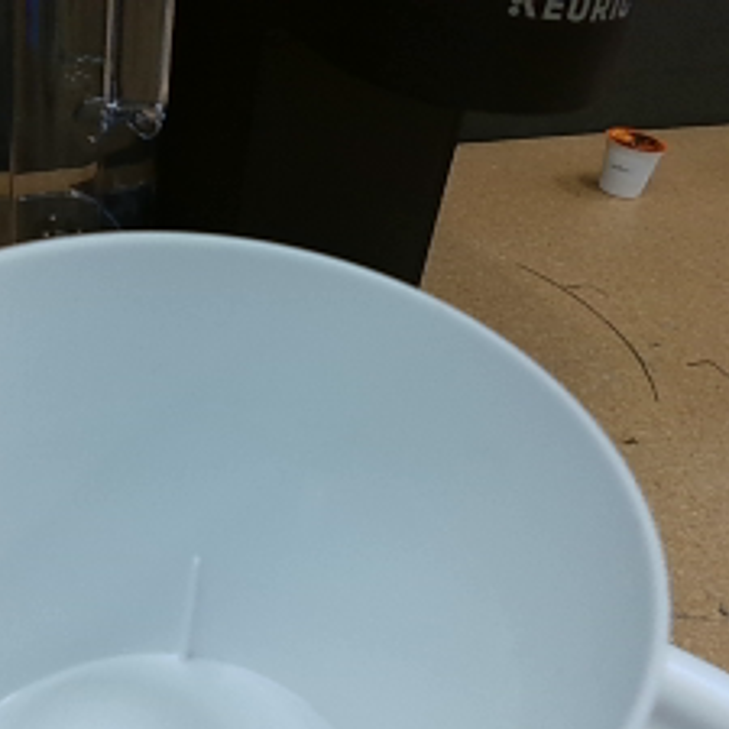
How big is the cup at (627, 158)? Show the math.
Real size ≈ 5.5 cm
Edges: (610, 194), (640, 133)
Size in pixels = sqrt((640 - 610)^2 + (194 - 133)^2) = 68 px
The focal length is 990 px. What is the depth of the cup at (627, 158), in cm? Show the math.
Depth = focal length * real size / size in pixels = 990 * 5.5 / 68 = 80.1 cm
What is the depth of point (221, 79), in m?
0.440
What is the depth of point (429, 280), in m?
0.658
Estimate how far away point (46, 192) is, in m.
0.481
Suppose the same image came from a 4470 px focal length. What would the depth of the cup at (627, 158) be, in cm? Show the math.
Depth = focal length * real size / size in pixels = 4470 * 5.5 / 68 = 361.5 cm
